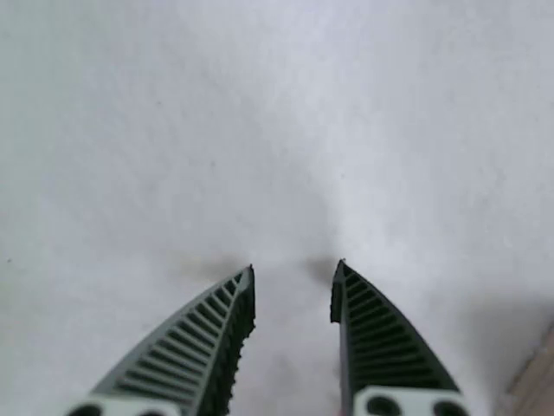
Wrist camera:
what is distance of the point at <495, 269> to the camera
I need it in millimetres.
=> 132 millimetres.
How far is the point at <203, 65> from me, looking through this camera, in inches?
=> 4.7 inches.
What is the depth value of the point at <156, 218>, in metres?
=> 0.127 metres.
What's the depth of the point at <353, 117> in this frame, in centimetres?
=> 12.2 centimetres.
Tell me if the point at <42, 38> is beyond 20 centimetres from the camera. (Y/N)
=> N.
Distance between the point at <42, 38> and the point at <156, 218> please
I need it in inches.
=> 2.5 inches.
